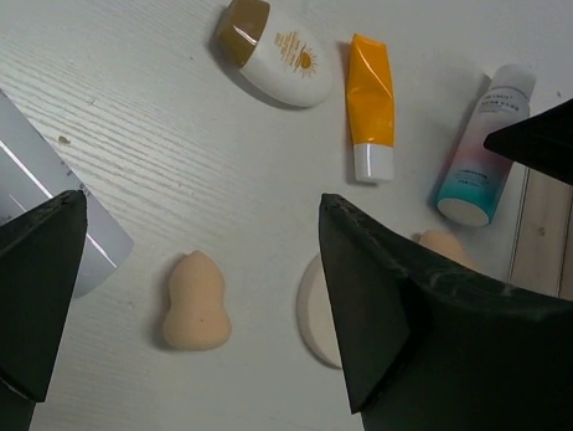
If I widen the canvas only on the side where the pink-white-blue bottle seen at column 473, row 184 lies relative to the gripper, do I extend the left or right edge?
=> right
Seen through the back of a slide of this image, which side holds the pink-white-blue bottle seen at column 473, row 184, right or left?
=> left
